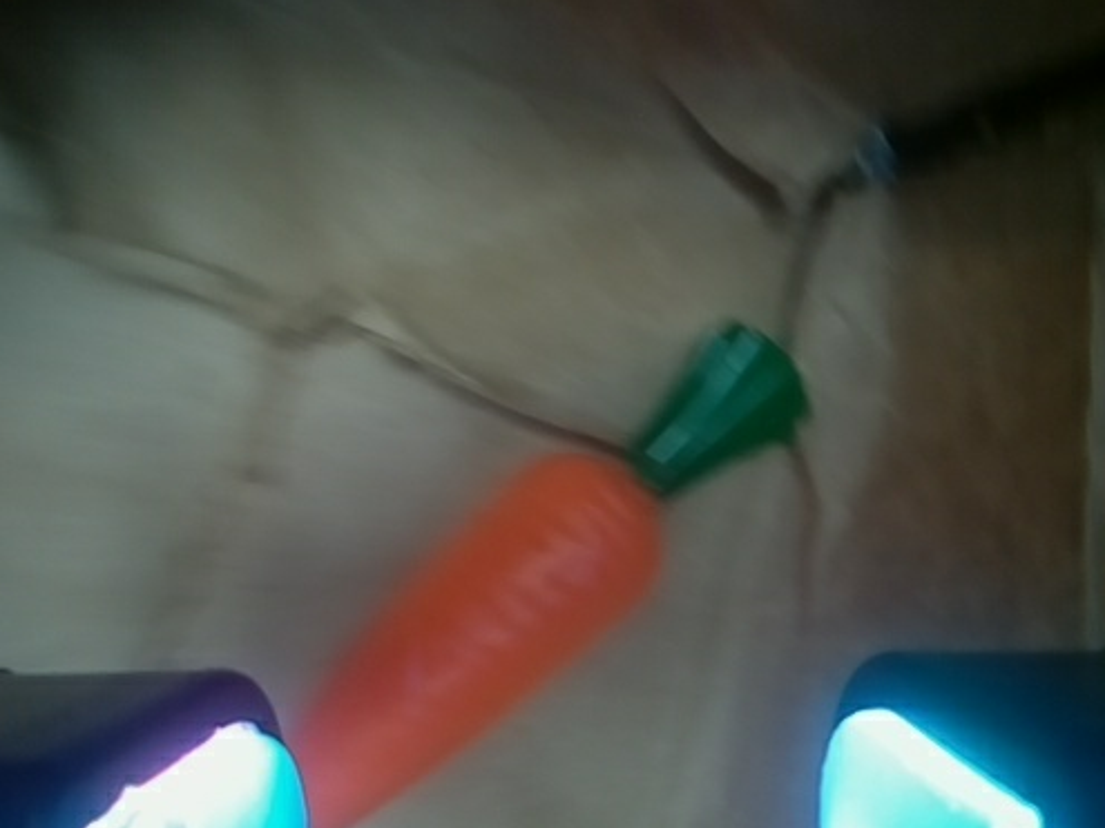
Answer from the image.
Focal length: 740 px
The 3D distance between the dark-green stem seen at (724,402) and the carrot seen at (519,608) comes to 50 mm.
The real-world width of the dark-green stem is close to 19 mm.
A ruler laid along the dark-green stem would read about 33 mm.
